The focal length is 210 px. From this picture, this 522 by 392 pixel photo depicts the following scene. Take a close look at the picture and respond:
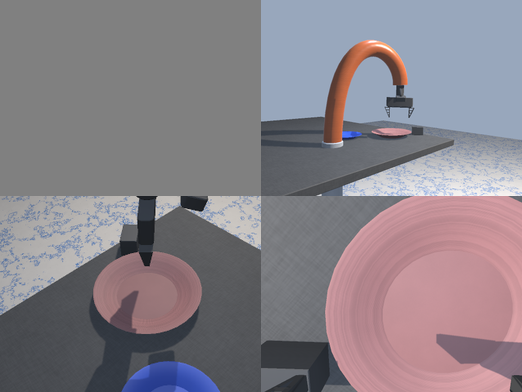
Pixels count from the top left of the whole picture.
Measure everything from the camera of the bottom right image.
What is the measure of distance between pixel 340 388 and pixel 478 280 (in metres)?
0.178

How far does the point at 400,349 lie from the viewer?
20.8 cm

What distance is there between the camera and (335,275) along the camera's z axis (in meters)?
0.171

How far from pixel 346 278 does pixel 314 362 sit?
0.076 metres

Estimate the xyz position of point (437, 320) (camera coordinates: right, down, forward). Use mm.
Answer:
(44, 25, 198)

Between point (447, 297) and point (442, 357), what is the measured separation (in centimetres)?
6.2

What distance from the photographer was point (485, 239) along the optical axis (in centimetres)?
17.1

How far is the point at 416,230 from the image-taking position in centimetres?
16.9

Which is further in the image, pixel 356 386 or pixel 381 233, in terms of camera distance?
pixel 356 386

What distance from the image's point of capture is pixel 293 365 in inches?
6.97

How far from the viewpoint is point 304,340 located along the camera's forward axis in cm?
21.6

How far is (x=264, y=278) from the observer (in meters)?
0.201

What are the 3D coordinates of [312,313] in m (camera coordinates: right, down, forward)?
(-0.075, 0.019, 0.208)

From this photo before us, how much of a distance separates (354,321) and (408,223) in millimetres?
96

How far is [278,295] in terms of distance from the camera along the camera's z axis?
204mm

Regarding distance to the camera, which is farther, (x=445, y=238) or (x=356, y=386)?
(x=356, y=386)

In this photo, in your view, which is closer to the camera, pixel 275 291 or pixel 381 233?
pixel 381 233
